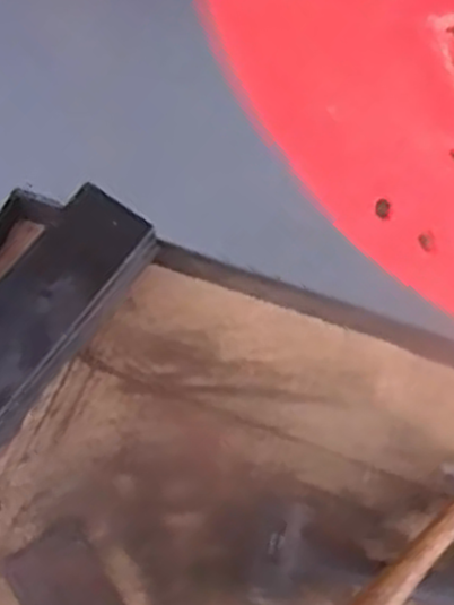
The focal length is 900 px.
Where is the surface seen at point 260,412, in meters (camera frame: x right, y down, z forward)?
(0.030, 0.102, 0.831)

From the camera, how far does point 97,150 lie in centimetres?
91.8

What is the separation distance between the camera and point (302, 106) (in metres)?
0.305

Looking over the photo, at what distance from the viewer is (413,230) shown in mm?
323

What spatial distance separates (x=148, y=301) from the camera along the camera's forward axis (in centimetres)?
87.8

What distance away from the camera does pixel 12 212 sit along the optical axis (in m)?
0.897

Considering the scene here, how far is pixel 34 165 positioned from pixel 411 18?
671mm

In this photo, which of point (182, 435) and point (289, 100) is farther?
point (182, 435)

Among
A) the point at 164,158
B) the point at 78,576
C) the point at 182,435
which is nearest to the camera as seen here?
the point at 78,576

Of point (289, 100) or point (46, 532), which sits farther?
point (46, 532)

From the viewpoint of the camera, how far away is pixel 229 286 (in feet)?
2.969

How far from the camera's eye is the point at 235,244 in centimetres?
102.8

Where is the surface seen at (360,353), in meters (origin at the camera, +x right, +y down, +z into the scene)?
(0.127, 0.050, 0.876)

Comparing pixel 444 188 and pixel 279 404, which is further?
pixel 279 404

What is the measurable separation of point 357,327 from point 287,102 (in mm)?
597

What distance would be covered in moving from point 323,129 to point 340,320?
1.960 feet

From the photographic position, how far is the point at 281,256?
105.0 cm

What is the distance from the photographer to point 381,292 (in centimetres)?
105.4

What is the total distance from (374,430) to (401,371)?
0.075 metres

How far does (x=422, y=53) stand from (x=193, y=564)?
0.556m

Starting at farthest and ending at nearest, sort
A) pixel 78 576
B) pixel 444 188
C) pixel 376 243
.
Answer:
pixel 78 576 > pixel 376 243 > pixel 444 188

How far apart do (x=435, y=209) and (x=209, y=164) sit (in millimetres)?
684

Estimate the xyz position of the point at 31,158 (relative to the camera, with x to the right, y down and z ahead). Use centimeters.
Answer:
(-19.0, -13.7, 88.1)
